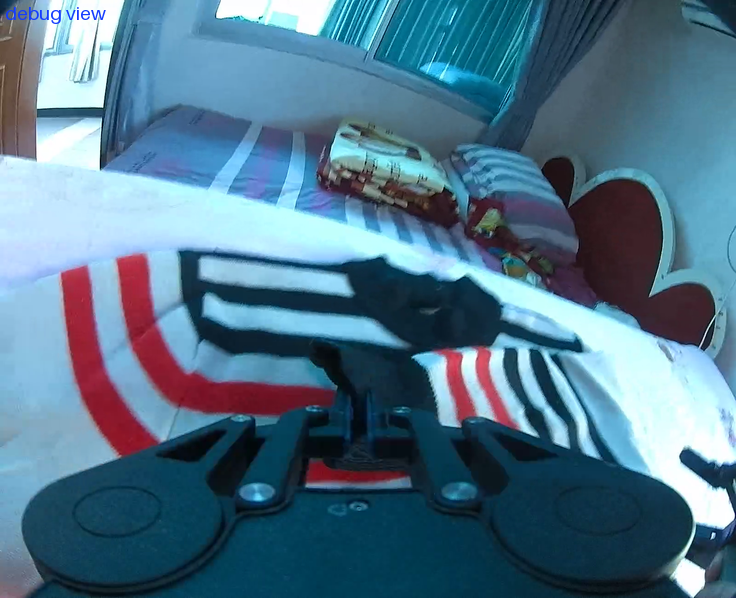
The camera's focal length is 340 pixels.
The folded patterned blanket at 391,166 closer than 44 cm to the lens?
no
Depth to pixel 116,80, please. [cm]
The depth is 93.2 cm.
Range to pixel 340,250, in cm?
28.1 cm or so.
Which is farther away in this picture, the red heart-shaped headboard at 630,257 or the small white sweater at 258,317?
Looks like the red heart-shaped headboard.
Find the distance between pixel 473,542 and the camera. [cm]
I'd say 4.8 cm.
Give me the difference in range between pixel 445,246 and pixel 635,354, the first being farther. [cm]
By about 59.9 cm.
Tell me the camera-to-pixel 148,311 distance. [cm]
16.5 cm from the camera.
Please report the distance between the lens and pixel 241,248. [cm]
Around 24.0 cm.
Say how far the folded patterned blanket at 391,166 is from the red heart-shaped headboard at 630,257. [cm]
Approximately 107.2 cm.
